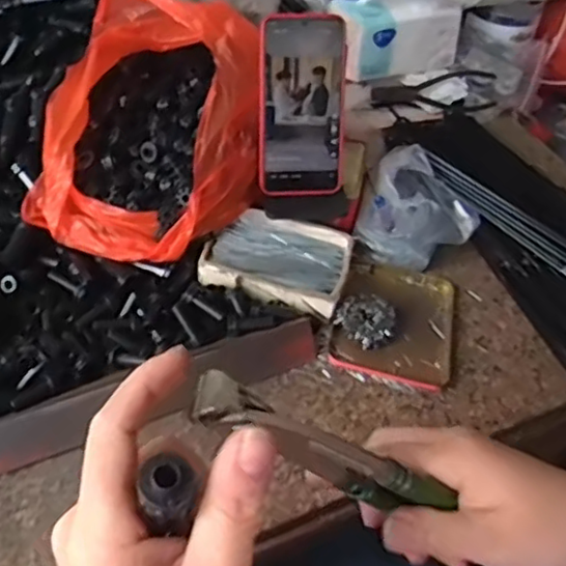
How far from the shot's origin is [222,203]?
0.595 metres

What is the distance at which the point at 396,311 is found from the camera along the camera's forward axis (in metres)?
0.616

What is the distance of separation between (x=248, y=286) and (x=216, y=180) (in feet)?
0.321

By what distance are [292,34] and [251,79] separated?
6.1cm

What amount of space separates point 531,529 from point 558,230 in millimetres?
402

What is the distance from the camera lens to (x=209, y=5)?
1.973ft

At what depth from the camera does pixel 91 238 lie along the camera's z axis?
585 millimetres

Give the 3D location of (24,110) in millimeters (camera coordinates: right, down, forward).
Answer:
(-249, -166, 616)

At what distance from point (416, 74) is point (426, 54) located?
3.2 cm

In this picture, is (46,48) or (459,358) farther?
(46,48)

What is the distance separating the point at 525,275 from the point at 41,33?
0.588 metres

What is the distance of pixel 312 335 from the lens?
58.0 cm

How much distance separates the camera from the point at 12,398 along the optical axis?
50.8 centimetres

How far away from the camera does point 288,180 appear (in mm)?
622

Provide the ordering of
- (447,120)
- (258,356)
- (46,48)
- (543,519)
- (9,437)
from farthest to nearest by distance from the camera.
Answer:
1. (447,120)
2. (46,48)
3. (258,356)
4. (9,437)
5. (543,519)

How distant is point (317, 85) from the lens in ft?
1.958

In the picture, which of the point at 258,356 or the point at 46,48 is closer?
the point at 258,356

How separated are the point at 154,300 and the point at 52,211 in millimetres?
121

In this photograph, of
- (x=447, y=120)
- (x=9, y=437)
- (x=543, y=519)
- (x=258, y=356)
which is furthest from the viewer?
(x=447, y=120)

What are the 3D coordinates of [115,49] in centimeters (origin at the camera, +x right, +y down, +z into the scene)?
(-16.5, -22.9, 62.6)

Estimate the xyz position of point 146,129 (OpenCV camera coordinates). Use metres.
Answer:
(-0.130, -0.147, 0.619)

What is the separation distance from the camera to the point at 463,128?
0.797 m
